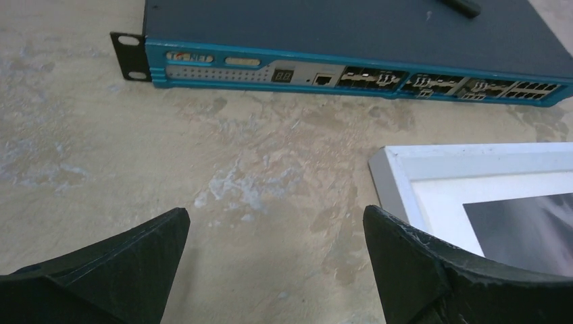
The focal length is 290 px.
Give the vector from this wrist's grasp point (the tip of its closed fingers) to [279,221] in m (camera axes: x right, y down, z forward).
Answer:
(0.000, 0.013, 0.047)

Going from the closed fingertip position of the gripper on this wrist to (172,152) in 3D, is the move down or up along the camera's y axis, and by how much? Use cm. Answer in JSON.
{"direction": "up", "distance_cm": 3.3}

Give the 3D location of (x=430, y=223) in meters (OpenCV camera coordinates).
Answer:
(0.104, 0.044, 0.216)

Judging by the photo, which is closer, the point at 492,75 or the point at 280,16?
the point at 280,16

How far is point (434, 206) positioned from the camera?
0.737 feet

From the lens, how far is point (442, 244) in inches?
3.74

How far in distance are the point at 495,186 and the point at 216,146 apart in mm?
241

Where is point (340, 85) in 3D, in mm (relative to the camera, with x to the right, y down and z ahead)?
(43, -69, 253)

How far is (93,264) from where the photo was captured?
0.077 meters

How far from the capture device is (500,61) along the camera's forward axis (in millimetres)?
285

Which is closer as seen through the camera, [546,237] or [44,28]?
[44,28]

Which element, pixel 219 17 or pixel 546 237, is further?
pixel 546 237

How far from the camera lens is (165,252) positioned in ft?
0.396

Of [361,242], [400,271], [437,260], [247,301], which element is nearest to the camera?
[437,260]

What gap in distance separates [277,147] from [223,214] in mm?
66

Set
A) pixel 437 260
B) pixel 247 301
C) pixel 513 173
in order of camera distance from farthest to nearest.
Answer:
pixel 513 173 → pixel 247 301 → pixel 437 260

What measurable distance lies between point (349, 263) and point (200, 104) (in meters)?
0.158

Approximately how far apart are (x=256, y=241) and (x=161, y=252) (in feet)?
0.254

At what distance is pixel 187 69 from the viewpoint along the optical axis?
20.6 centimetres

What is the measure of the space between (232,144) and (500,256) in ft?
0.722

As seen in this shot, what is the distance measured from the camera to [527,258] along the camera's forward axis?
0.225 meters

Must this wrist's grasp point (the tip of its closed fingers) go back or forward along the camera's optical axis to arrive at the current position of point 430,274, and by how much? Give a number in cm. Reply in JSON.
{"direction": "back", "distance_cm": 6.7}

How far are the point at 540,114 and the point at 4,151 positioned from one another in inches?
19.43

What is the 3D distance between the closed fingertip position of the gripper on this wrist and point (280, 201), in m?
0.054

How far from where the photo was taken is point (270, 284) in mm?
176

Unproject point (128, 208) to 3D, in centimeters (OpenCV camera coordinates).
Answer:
(-9.8, 2.7, 17.4)

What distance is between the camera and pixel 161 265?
0.116m
